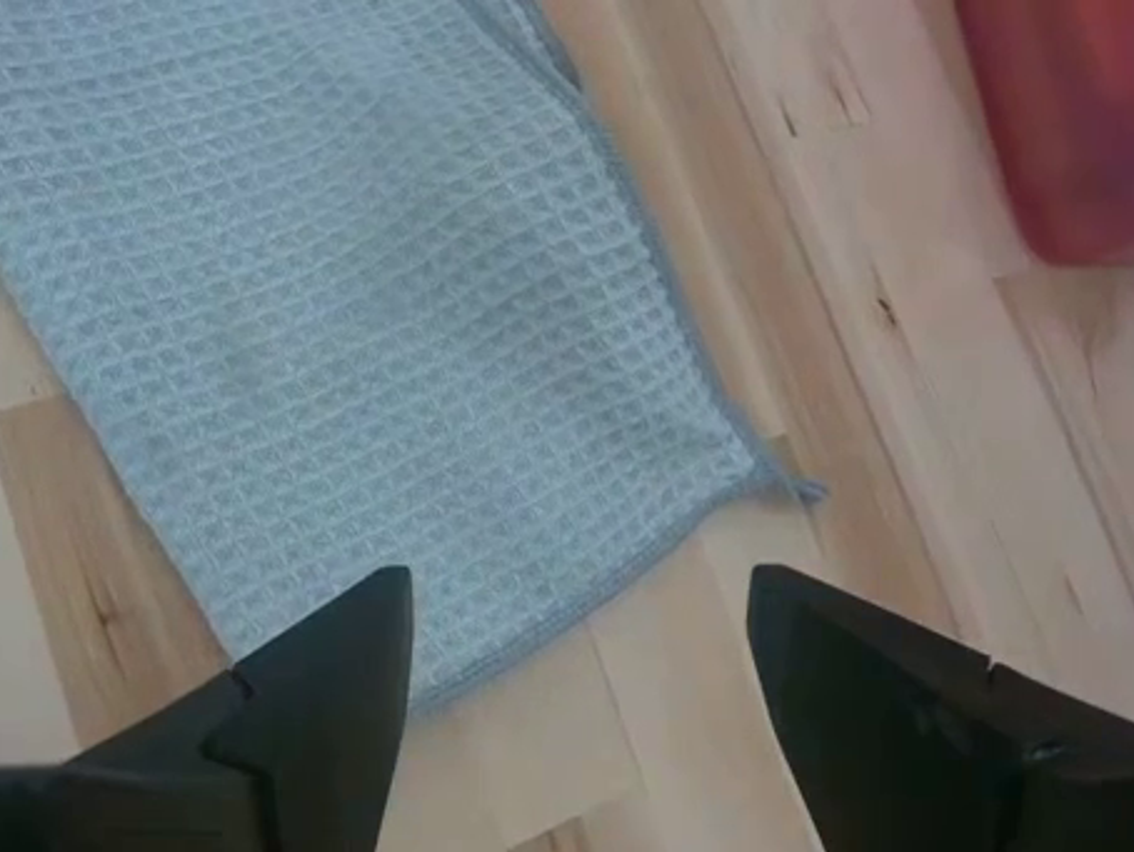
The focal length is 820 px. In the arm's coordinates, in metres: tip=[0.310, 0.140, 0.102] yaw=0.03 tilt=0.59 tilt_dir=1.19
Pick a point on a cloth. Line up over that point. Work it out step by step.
Cloth: at (293, 196)
Spot straight below the gripper: (427, 596)
Offset right in the picture ≈ -0.042 m
Offset up in the picture ≈ 0.116 m
Picture right, in the arm's axes = (cos(yaw), sin(yaw)) = (cos(0.03), sin(0.03)) = (1.000, 0.030)
Picture up, in the arm's axes = (-sin(yaw), cos(yaw)) = (-0.030, 1.000)
Move = offset right × picture right + offset up × picture up = -0.042 × (1.000, 0.030) + 0.116 × (-0.030, 1.000) = (-0.045, 0.115) m
Target = tip + move = (0.310, 0.140) + (-0.045, 0.115) = (0.265, 0.255) m
Length of the move = √((-0.045)² + 0.115²) = 0.123 m
Lined up to begin with (within 0.02 m)? 0.123 ≥ 0.02, so no
